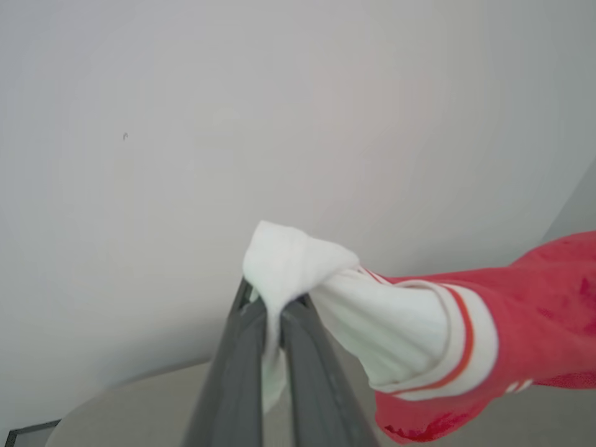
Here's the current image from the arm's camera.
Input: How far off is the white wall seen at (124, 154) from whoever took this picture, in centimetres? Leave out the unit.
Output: 33.5
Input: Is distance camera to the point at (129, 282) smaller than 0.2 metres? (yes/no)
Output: no
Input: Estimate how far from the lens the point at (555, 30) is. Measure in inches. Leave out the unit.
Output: 13.7
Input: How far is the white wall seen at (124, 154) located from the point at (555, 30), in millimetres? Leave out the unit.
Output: 517
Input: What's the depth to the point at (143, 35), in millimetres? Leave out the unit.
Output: 268
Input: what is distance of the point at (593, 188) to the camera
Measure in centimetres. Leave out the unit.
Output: 54.6
